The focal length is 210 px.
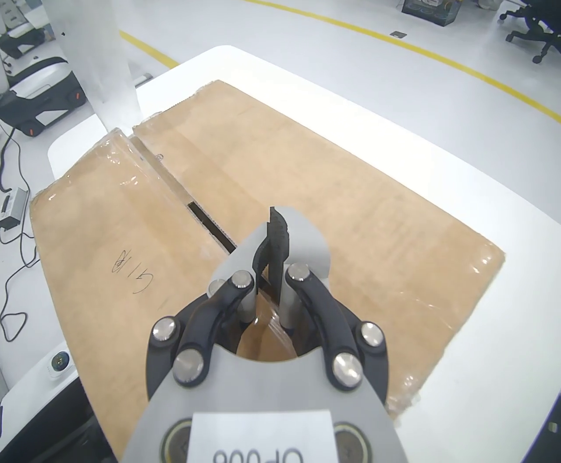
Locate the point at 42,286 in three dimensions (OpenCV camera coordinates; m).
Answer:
(-1.104, 0.295, 0.944)

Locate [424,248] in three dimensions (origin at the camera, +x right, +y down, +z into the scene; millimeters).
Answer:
(100, 15, 132)

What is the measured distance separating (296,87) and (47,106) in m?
2.04

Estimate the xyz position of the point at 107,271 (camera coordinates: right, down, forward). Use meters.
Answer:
(-0.111, 0.031, 0.138)

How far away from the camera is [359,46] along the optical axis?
1.59 meters

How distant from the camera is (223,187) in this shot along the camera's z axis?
0.17 m

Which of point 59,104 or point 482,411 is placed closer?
point 482,411

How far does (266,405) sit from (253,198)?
0.13 meters

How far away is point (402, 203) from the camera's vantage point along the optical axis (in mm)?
150

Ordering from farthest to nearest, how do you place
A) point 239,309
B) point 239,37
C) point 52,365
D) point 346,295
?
point 239,37 > point 52,365 > point 346,295 > point 239,309

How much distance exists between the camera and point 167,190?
0.17 metres

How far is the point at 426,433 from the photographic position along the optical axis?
20.0 cm

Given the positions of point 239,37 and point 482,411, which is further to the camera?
point 239,37

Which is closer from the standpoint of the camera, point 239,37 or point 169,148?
point 169,148

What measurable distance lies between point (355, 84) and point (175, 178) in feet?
5.49

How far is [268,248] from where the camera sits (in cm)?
11.1

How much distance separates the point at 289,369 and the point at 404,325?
0.09 meters

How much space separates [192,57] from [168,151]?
2.19 meters

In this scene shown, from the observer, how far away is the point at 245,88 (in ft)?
1.64

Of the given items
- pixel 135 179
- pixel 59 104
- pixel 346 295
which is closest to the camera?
pixel 346 295

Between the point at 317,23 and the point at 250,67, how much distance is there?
2024 mm

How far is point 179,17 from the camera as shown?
7.236 ft

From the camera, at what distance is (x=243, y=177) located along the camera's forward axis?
17.6 centimetres
